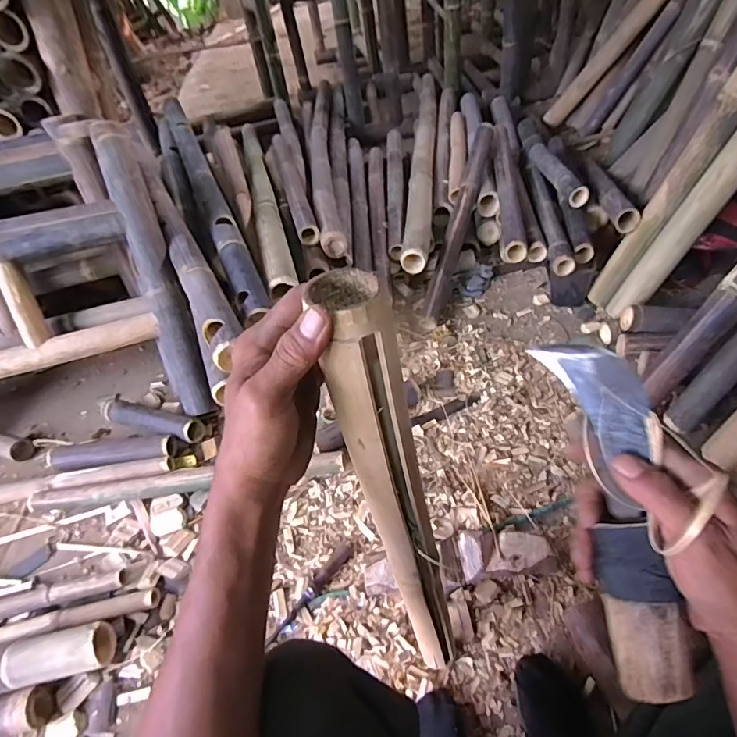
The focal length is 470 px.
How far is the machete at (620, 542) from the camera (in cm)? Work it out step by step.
Edges: (583, 346), (681, 701)
Physical size ~ 24.5 cm
Apparent size = sqrt((681 - 583)**2 + (701 - 346)**2) = 368 px
Depth = focal length * physical size / apparent size = 470 * 24.5 / 368 = 31.3 cm
